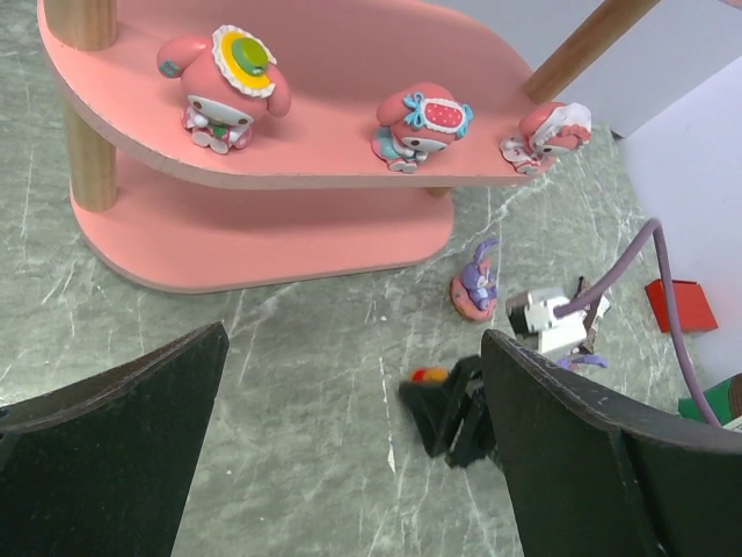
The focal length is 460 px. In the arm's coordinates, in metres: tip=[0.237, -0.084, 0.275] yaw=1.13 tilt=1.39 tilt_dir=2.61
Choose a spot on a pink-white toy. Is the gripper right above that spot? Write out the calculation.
Pink-white toy: pixel (233, 84)
Going straight down, the gripper lands at: (207, 441)
Gap right in the picture ≈ -0.052 m (measured in the arm's xy plane; from this camera angle, the point appears right of the landing spot)
Gap up in the picture ≈ 0.111 m
Picture right, in the arm's axes = (cos(yaw), sin(yaw)) = (cos(1.13), sin(1.13)) = (0.427, 0.904)
Picture up, in the arm's axes = (-sin(yaw), cos(yaw)) = (-0.904, 0.427)
Move = gap right * picture right + gap up * picture up = -0.052 * (0.427, 0.904) + 0.111 * (-0.904, 0.427) = (-0.123, 0.000) m
New position = tip + move = (0.237, -0.084) + (-0.123, 0.000) = (0.114, -0.084) m
Length of the move = sqrt((-0.123)^2 + 0.000^2) = 0.123 m
Lined up (within 0.02 m)? 0.123 >= 0.02, so no
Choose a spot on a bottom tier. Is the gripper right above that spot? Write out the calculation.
Bottom tier: pixel (174, 234)
Going straight down, the gripper lands at: (207, 441)
Gap right in the picture ≈ -0.061 m
Gap up in the picture ≈ 0.158 m
Picture right, in the arm's axes = (cos(yaw), sin(yaw)) = (cos(1.13), sin(1.13)) = (0.427, 0.904)
Picture up, in the arm's axes = (-sin(yaw), cos(yaw)) = (-0.904, 0.427)
Move = gap right * picture right + gap up * picture up = -0.061 * (0.427, 0.904) + 0.158 * (-0.904, 0.427) = (-0.169, 0.012) m
New position = tip + move = (0.237, -0.084) + (-0.169, 0.012) = (0.068, -0.072) m
Length of the move = sqrt((-0.169)^2 + 0.012^2) = 0.169 m
Lined up (within 0.02 m)? 0.169 >= 0.02, so no
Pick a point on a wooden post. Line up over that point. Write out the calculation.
Wooden post: pixel (615, 16)
Going straight down, the gripper lands at: (207, 441)
Gap right in the picture ≈ 0.197 m
Gap up in the picture ≈ 0.285 m
Picture right, in the arm's axes = (cos(yaw), sin(yaw)) = (cos(1.13), sin(1.13)) = (0.427, 0.904)
Picture up, in the arm's axes = (-sin(yaw), cos(yaw)) = (-0.904, 0.427)
Move = gap right * picture right + gap up * picture up = 0.197 * (0.427, 0.904) + 0.285 * (-0.904, 0.427) = (-0.174, 0.300) m
New position = tip + move = (0.237, -0.084) + (-0.174, 0.300) = (0.063, 0.216) m
Length of the move = sqrt((-0.174)^2 + 0.300^2) = 0.347 m
Lined up before moving (within 0.02 m)? 0.347 >= 0.02, so no
